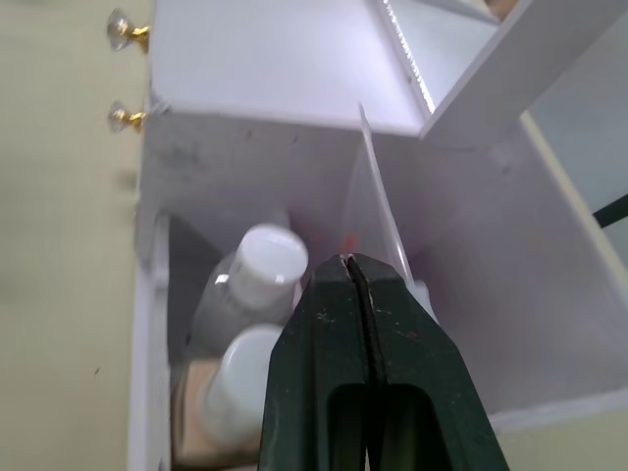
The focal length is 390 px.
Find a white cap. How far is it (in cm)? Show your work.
Pixel: (269, 264)
Edges: (248, 305), (286, 230)
Span in pixels = √((286 − 248)² + (305 − 230)²) = 84 px
Physical span ≈ 2.8 cm
Distance from the camera = focal length × physical span ÷ span in pixels = 390 × 2.8 ÷ 84 = 13.0 cm
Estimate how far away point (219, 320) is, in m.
0.14
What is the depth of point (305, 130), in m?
0.15
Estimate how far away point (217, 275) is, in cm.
14.4
